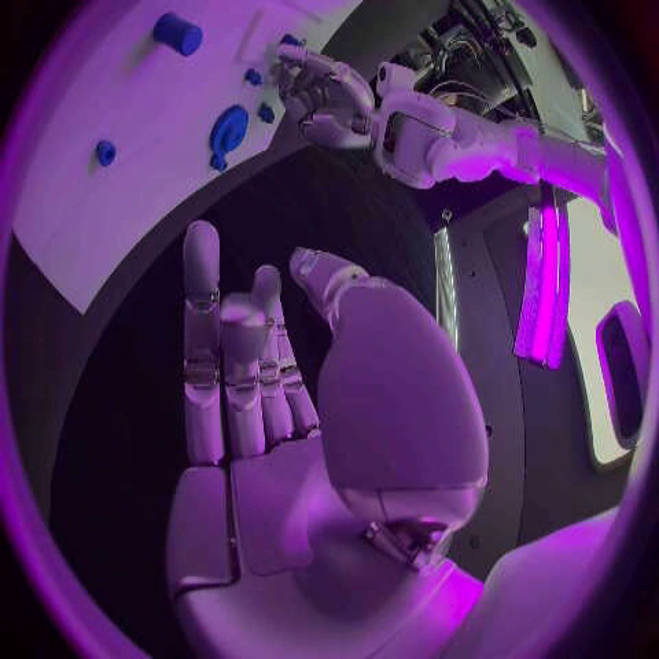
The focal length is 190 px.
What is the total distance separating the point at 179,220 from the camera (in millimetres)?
229

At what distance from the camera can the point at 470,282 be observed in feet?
4.918

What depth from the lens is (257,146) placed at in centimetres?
27.3

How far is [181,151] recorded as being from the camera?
0.134 metres

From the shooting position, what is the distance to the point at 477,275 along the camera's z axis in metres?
1.459

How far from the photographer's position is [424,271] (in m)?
1.652

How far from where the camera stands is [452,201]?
6.236 feet

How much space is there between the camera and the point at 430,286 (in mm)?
1676

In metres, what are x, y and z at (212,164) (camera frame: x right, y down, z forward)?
(-0.161, -0.190, 0.197)

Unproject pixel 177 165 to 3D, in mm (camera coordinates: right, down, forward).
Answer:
(-171, -153, 143)

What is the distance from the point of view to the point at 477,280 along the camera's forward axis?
1.437 m
